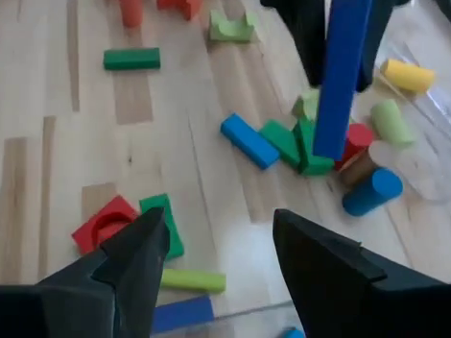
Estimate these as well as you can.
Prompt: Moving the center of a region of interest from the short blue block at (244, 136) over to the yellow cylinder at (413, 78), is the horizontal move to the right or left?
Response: Right.

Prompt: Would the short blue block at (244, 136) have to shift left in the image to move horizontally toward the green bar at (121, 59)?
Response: Yes.

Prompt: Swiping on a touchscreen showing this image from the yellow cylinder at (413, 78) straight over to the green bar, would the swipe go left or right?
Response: Left.

